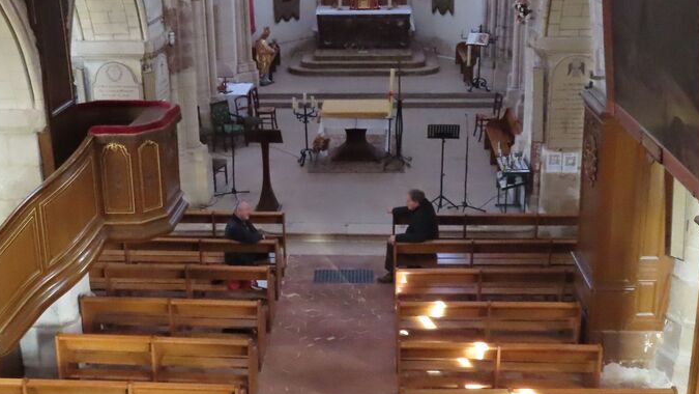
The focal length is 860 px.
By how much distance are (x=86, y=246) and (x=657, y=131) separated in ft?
14.8

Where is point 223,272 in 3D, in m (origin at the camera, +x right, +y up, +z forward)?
(-1.35, -0.80, 9.14)

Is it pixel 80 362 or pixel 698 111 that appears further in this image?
pixel 80 362

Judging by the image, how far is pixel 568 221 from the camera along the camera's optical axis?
1035 cm

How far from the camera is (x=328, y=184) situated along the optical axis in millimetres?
13964

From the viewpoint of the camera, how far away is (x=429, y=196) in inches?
524

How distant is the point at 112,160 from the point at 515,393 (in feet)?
12.4

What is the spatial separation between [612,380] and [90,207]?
5028 millimetres

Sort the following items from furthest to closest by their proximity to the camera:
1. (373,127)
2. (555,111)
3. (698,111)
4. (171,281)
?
1. (373,127)
2. (555,111)
3. (171,281)
4. (698,111)

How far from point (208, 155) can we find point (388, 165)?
3120 mm

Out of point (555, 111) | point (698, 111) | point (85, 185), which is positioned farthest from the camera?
point (555, 111)

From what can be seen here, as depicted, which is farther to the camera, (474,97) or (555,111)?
(474,97)

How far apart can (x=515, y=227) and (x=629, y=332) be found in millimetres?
3815

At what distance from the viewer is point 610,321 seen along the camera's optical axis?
8168mm

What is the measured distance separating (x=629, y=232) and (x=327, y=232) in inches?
192

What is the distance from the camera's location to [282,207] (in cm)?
1287

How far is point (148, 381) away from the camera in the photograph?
7298mm

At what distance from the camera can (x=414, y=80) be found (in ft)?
67.2

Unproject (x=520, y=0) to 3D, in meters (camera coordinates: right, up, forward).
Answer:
(2.54, 2.92, 12.82)

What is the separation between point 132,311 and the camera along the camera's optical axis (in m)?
8.44

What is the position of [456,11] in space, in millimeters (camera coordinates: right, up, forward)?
(2814, 4883, 22701)

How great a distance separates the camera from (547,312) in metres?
8.23

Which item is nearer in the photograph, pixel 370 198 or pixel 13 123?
pixel 13 123
